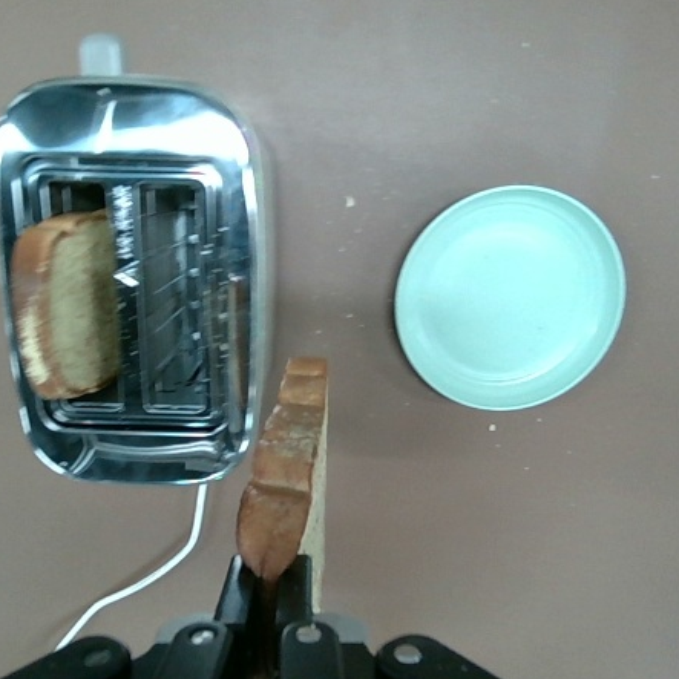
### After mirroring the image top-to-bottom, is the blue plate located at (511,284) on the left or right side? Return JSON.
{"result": "right"}

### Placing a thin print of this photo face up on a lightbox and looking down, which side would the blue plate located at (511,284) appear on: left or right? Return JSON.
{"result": "right"}

